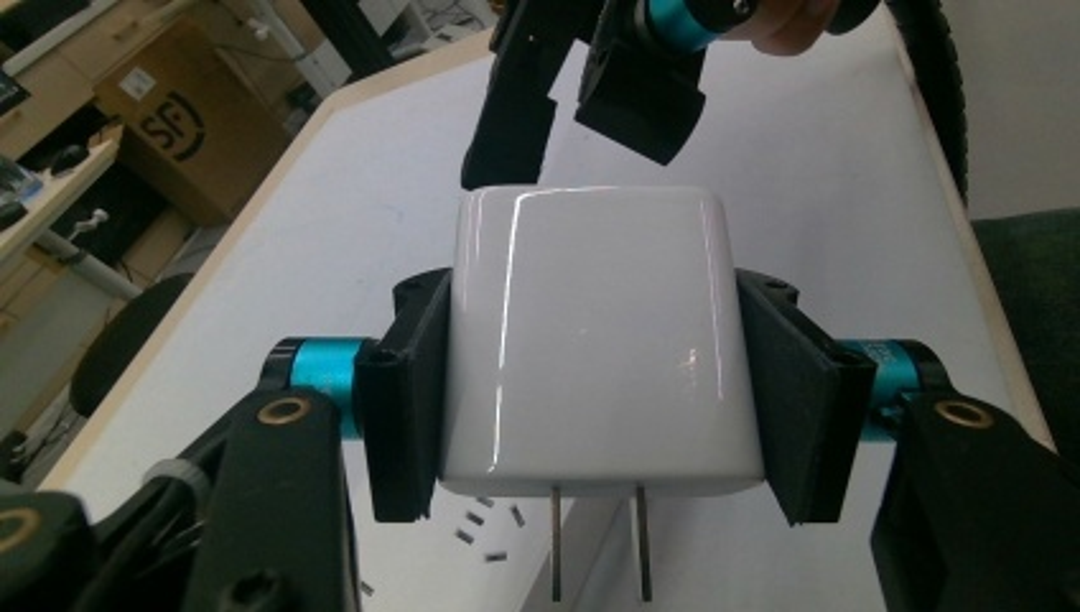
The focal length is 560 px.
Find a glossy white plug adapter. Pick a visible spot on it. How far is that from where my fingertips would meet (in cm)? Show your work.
Where the fingertips would meet: pixel (589, 316), depth ≈ 11.2 cm
Glossy white plug adapter: pixel (602, 401), depth ≈ 8.7 cm
Forward = object depth − fingertip depth = 8.7 − 11.2 = -2.5 cm
Right of the fingertips ≈ 0.0 cm
Down from the fingertips ≈ 1.3 cm
Distance = √(forward² + right² + down²) = √((-2.5)² + 0.0² + 1.3²) = 2.8 cm
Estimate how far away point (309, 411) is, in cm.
7.0
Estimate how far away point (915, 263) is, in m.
0.204
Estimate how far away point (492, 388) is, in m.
0.089
